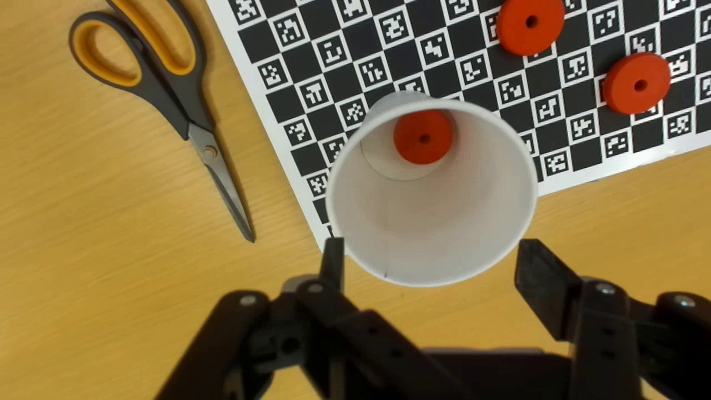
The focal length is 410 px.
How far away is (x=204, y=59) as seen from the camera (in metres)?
0.257

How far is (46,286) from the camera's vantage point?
1.155 ft

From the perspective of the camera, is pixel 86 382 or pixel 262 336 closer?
pixel 262 336

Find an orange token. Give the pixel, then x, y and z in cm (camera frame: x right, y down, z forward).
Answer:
(411, 145), at (3.4, -3.7, 26.0)

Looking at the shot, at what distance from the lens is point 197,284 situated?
0.353 m

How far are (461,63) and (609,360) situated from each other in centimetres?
20.8

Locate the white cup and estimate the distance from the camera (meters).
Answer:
(439, 223), 0.226 meters

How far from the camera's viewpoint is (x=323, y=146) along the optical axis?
0.278 m

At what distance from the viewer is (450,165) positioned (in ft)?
0.856

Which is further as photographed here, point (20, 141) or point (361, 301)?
point (361, 301)

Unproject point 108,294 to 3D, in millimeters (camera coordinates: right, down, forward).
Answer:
(-218, 80, 356)

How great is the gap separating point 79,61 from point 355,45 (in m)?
0.170

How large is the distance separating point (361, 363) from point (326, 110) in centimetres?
20.5

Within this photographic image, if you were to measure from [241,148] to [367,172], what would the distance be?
0.313ft

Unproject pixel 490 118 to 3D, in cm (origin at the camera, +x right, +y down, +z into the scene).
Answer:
(5.4, -3.4, 16.5)

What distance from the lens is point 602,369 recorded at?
8.1 cm

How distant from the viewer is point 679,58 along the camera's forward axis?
251 mm

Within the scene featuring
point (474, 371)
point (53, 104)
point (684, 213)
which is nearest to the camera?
point (474, 371)

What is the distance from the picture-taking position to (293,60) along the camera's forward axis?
0.253 meters

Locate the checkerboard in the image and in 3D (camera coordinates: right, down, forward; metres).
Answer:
[289,100], at (-0.044, -0.066, 0.264)
